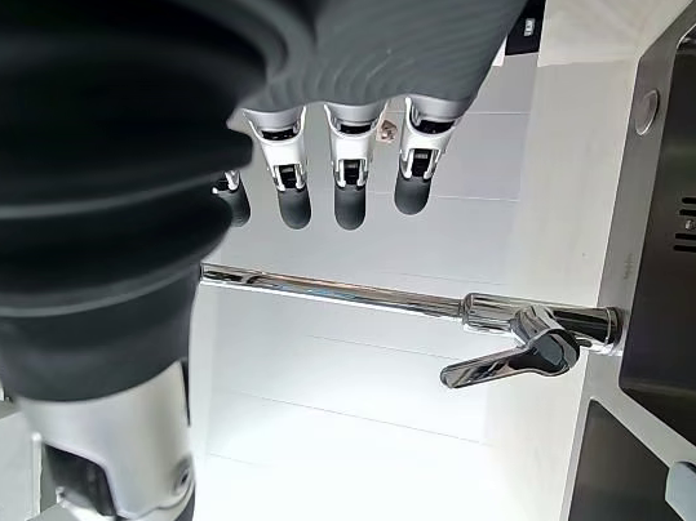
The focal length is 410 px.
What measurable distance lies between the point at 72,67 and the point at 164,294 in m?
0.031

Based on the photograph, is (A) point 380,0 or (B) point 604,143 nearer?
(A) point 380,0

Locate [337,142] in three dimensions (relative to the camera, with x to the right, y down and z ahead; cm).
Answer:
(-0.4, -4.4, 15.3)

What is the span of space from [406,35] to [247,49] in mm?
33

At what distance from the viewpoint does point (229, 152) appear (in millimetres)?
65

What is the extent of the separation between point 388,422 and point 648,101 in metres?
1.345

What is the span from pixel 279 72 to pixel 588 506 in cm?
55.2

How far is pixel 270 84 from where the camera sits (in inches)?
3.06

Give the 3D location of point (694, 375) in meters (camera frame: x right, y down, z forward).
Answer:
(0.316, 0.106, 0.378)

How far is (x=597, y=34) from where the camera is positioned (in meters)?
0.678

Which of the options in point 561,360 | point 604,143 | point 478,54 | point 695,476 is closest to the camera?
point 478,54

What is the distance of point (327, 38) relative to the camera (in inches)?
2.98

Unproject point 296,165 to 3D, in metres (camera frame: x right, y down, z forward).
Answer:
(-0.021, -0.038, 0.164)

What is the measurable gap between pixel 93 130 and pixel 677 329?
18.71 inches

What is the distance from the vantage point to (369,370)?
1560 millimetres

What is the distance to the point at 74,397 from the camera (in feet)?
0.193

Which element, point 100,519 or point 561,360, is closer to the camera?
point 100,519

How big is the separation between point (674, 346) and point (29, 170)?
19.04 inches

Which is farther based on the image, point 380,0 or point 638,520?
point 638,520

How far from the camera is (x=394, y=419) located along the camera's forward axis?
149.8 centimetres

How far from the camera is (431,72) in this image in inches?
3.52

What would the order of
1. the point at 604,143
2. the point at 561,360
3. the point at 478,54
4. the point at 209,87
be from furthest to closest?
the point at 604,143, the point at 561,360, the point at 478,54, the point at 209,87

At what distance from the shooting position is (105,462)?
0.211ft
